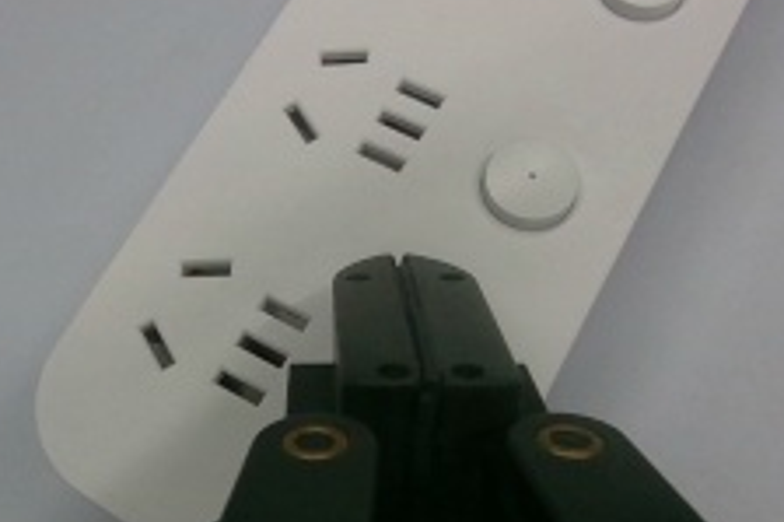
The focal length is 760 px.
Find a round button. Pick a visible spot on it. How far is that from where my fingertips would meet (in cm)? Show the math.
Where the fingertips would meet: pixel (418, 378), depth ≈ 11.2 cm
Round button: pixel (530, 187), depth ≈ 11.4 cm
Ahead = object depth − fingertip depth = 11.4 − 11.2 = 0.2 cm
Right of the fingertips ≈ 1.7 cm
Down from the fingertips ≈ -2.8 cm
Straight-line distance = √(ahead² + right² + down²) = √(0.2² + 1.7² + (-2.8)²) = 3.3 cm
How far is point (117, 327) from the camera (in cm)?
11.4
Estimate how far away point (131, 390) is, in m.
0.11
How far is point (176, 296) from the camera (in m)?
0.11
